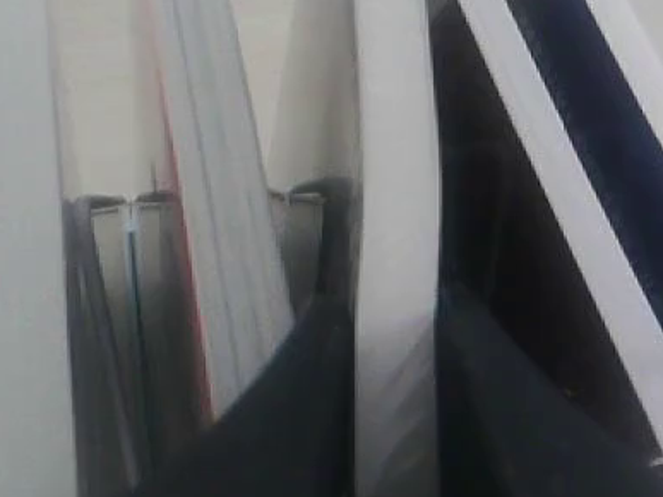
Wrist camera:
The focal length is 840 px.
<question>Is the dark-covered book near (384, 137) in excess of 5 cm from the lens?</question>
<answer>yes</answer>
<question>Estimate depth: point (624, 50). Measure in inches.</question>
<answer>7.5 in</answer>
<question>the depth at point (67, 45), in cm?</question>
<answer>42.1 cm</answer>
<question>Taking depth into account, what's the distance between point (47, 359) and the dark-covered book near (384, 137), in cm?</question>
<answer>6.7 cm</answer>
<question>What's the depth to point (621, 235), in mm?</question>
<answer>199 mm</answer>
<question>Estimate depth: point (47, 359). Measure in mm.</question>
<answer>140 mm</answer>
